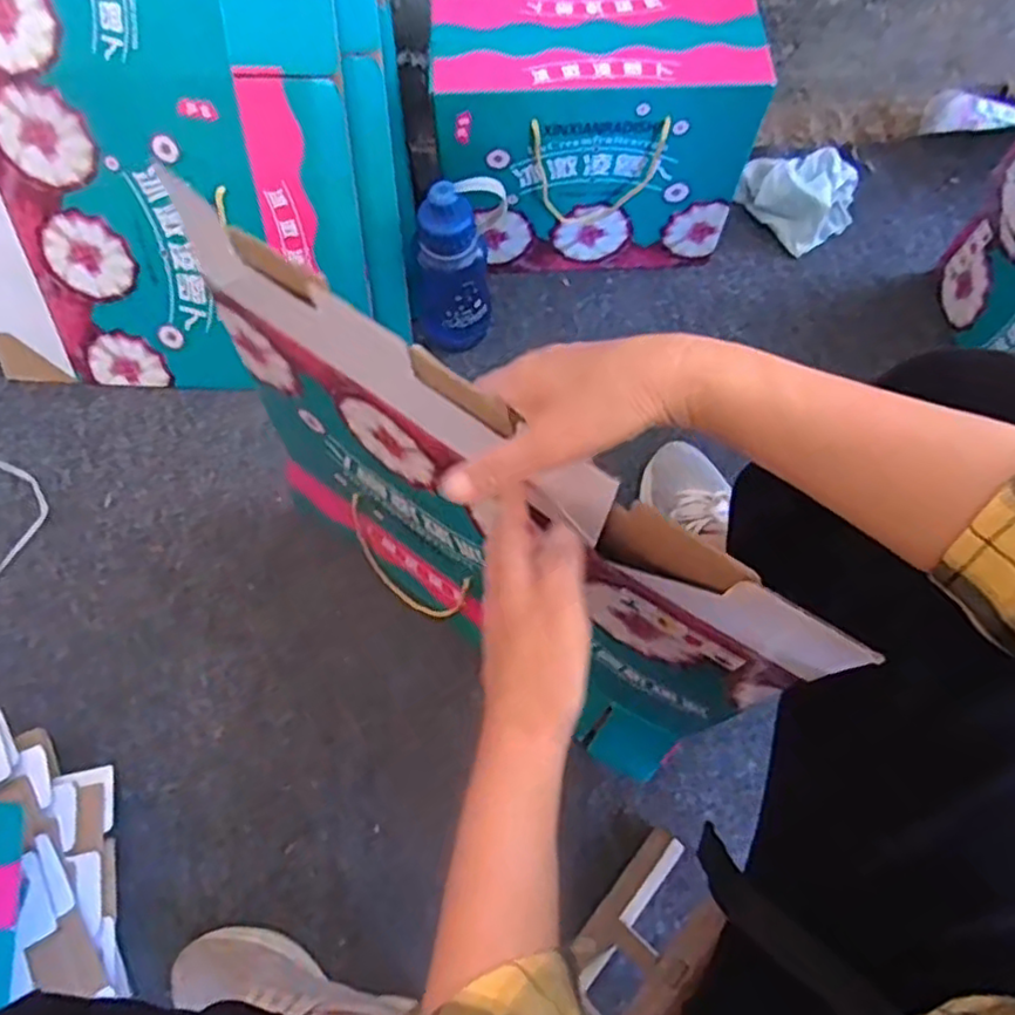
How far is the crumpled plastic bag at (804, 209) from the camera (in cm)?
96.8
